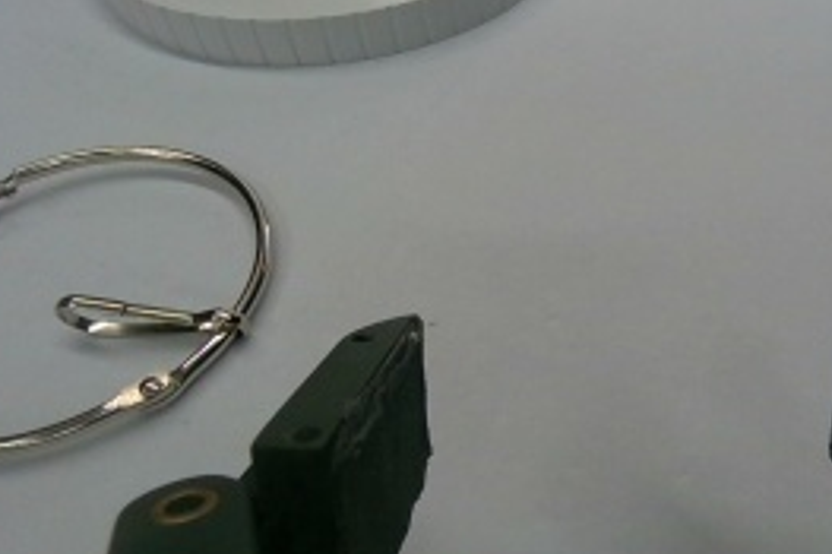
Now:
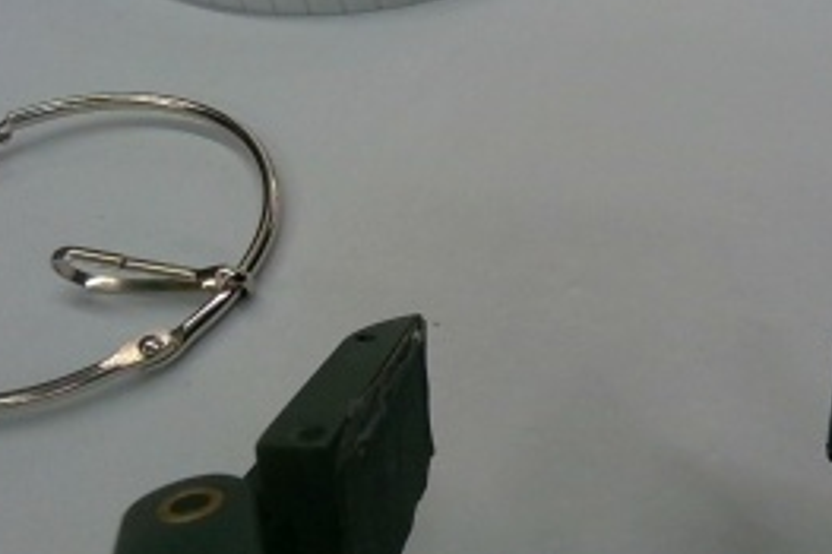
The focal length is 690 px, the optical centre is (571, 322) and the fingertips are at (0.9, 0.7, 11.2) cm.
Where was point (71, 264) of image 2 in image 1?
[74, 311]
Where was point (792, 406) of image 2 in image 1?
[775, 424]
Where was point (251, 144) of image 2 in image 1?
[245, 192]
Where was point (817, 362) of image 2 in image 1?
[805, 375]
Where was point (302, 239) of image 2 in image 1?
[294, 280]
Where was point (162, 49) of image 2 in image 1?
[160, 103]
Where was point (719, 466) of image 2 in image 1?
[703, 485]
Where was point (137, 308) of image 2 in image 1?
[138, 351]
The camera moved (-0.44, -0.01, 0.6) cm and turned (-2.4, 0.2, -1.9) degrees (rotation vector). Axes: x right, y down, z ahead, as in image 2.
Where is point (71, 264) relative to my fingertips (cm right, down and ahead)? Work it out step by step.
Match in image 1: (74, 311)
Lens distortion: small
With the camera's turn undone = (74, 311) rotated by (2.4, -0.2, 1.9) degrees = (70, 265)
Parallax in x = 70 - 71 = -1 px, too small to triangulate
Depth ≈ 14.2 cm
Right of the camera = (x - centre x) * depth / focal length = (71 - 571) * 14.2 / 690 = -10.3 cm
Down from the camera = (y - centre y) * depth / focal length = (264 - 322) * 14.2 / 690 = -1.2 cm
Offset = (right, down, depth) - fingertips = (-10.3, -1.2, 14.2) - (0.9, 0.7, 11.2) = (-11.2, -1.9, 3.0) cm
Between the fingers? no
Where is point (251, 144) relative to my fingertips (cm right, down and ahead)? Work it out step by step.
Match in image 1: (245, 192)
Lens distortion: small
With the camera's turn undone = (245, 192) rotated by (2.4, -0.2, 1.9) degrees = (244, 151)
Parallax in x = 244 - 251 = -7 px, too small to triangulate
Depth ≈ 16.7 cm
Right of the camera = (x - centre x) * depth / focal length = (251 - 571) * 16.7 / 690 = -7.7 cm
Down from the camera = (y - centre y) * depth / focal length = (144 - 322) * 16.7 / 690 = -4.3 cm
Offset = (right, down, depth) - fingertips = (-7.7, -4.3, 16.7) - (0.9, 0.7, 11.2) = (-8.6, -5.0, 5.5) cm
Between the fingers? no
